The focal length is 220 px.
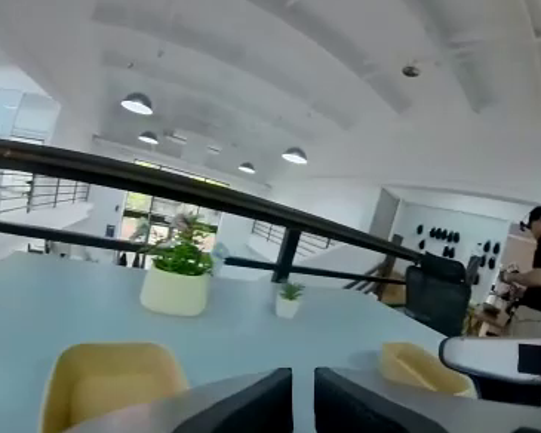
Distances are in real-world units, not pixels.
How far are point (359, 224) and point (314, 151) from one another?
2.372 meters

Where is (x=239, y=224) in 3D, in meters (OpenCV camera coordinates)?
(-0.994, 0.248, 7.177)

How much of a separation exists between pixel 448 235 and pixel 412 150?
2.109 m

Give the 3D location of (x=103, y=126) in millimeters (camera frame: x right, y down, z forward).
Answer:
(-4262, -2409, 5090)

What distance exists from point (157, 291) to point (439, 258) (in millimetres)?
1647

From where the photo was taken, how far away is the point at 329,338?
40.4 centimetres

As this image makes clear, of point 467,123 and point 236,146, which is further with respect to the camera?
point 236,146

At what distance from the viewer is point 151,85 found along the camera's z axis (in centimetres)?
434.5

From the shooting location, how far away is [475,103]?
2.438m

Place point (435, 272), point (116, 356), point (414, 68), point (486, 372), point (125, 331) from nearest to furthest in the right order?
point (486, 372) → point (116, 356) → point (125, 331) → point (435, 272) → point (414, 68)

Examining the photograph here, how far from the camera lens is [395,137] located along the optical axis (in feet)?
12.793

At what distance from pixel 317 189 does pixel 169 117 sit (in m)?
4.088

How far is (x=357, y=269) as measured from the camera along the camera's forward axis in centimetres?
312.7

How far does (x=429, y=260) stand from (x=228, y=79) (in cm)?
453.3

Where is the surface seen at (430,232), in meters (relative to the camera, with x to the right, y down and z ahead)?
(3.613, 0.241, 4.348)

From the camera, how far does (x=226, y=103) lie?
4.866 metres

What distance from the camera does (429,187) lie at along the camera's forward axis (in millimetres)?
3184

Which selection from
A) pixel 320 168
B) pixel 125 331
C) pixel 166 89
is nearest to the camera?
pixel 125 331

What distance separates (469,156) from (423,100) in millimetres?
1264

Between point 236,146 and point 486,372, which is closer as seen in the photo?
point 486,372

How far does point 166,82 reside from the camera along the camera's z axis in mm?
4281

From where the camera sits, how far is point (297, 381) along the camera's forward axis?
25.6cm

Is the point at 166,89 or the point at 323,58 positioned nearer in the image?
the point at 323,58
